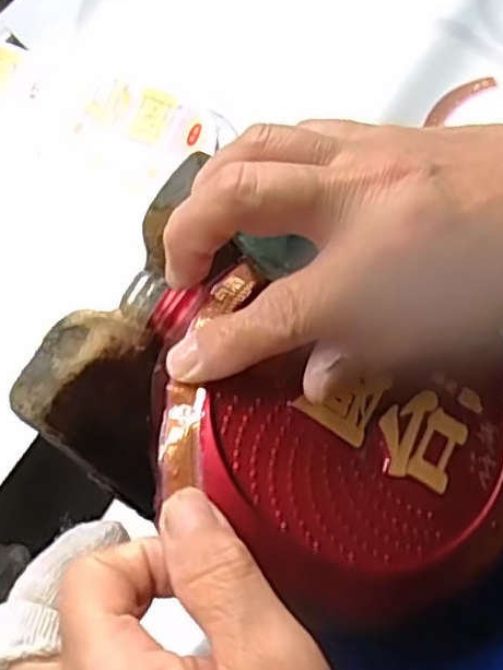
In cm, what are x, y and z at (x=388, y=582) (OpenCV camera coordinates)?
(4.4, 7.8, 23.9)

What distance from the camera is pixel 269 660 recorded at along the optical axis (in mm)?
188

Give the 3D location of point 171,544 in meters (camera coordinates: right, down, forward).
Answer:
(-0.022, 0.059, 0.218)

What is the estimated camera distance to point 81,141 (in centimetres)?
39.7

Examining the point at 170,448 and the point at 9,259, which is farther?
the point at 9,259

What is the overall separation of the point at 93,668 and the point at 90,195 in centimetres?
25.1

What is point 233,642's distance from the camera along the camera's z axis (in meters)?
0.193

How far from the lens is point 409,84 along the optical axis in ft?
1.623

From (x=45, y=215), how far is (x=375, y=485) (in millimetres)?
234

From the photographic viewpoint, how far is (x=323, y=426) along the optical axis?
0.816 ft

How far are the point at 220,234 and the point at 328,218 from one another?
3.4 centimetres

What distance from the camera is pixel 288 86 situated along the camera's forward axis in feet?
1.782

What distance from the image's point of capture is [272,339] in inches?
8.96

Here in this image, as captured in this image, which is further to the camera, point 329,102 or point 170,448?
point 329,102

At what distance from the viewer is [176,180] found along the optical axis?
0.291 m

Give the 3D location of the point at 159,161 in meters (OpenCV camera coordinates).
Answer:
(-0.049, -0.094, 0.392)

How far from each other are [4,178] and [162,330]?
0.595 ft

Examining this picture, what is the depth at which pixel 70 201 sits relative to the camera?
38.8 cm

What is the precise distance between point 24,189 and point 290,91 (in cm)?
23.5

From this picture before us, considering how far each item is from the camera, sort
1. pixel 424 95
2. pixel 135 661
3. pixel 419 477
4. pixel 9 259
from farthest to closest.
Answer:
pixel 424 95 → pixel 9 259 → pixel 419 477 → pixel 135 661

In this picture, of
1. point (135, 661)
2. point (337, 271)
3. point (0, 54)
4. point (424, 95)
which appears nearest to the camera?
point (135, 661)

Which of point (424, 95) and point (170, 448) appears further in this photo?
point (424, 95)

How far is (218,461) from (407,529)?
0.216ft
